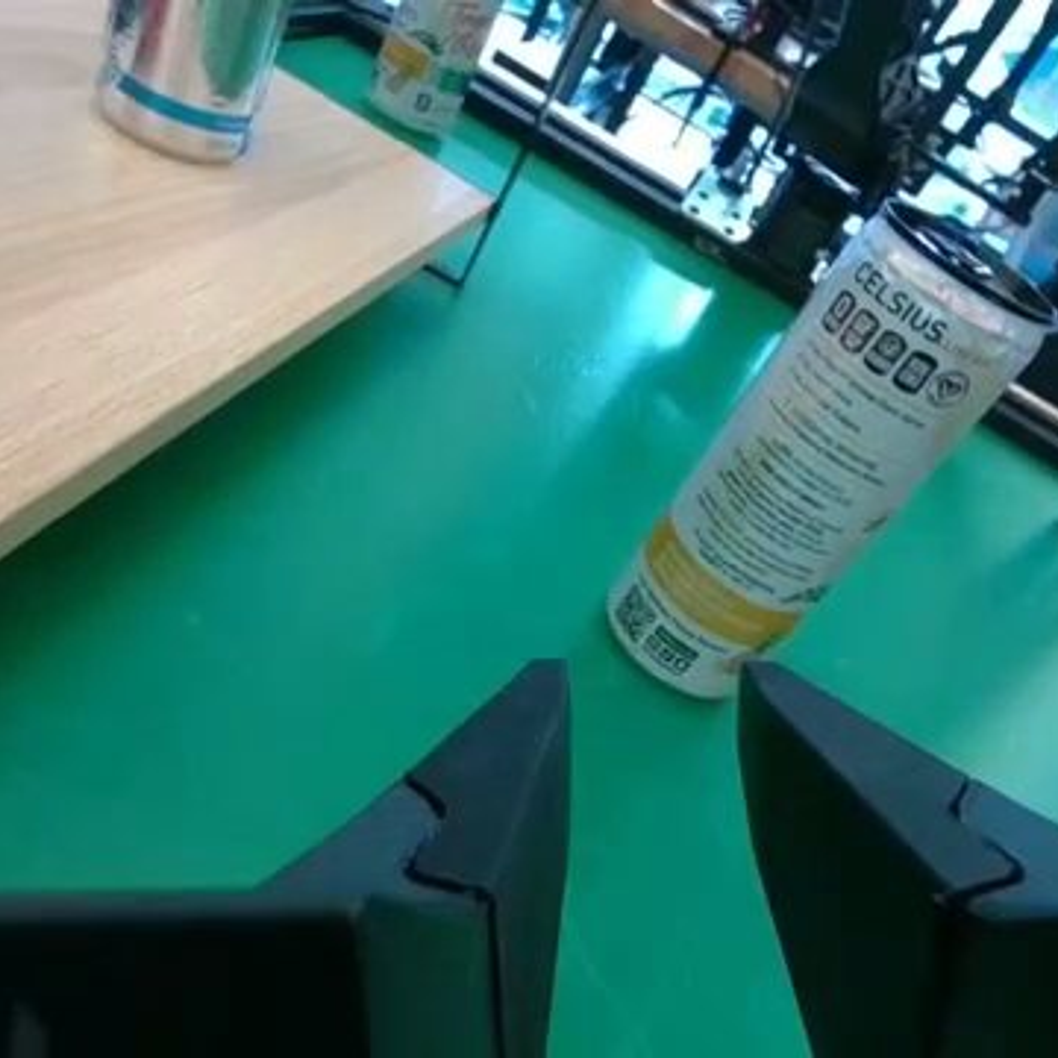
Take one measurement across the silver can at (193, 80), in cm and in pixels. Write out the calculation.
Actual span ≈ 5.6 cm
Edge pixels: (101, 80), (268, 80)
Span in pixels = 268 − 101 = 167 px
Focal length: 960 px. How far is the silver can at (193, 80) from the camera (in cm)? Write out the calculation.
Distance = focal length × actual span / span in pixels = 960 × 5.6 / 167 = 32.2 cm
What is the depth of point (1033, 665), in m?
0.483
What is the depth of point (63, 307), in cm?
24.6
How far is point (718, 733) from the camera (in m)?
0.325
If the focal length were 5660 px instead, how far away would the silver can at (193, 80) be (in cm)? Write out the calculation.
Distance = focal length × actual span / span in pixels = 5660 × 5.6 / 167 = 189.8 cm
